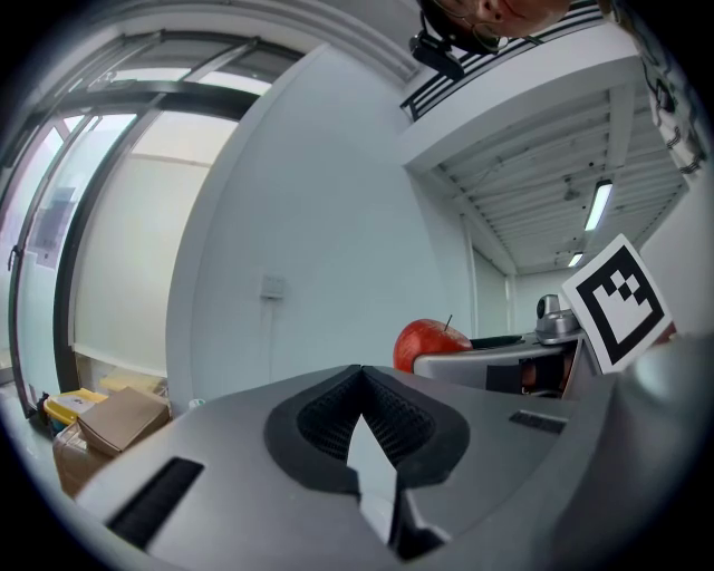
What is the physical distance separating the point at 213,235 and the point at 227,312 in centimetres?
28.0

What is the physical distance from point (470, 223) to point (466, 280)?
90.3 centimetres

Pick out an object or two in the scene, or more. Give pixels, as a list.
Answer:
- apple (433,340)

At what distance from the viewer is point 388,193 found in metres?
1.038

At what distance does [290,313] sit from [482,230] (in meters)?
2.678

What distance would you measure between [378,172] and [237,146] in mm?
848

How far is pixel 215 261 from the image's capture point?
0.480 metres

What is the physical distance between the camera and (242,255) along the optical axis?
537 mm

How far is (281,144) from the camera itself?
645mm

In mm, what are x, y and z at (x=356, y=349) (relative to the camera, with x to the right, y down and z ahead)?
(-11, 308, 760)

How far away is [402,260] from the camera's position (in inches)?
40.30

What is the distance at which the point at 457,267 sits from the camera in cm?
152.4

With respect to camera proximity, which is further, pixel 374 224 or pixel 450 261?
pixel 450 261

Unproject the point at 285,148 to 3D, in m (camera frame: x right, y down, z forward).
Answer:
(-0.362, -0.667, 0.656)

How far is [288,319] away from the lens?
0.610m

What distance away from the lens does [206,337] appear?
0.435 metres

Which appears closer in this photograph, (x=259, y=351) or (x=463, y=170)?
(x=259, y=351)

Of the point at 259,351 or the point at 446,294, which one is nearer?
the point at 259,351
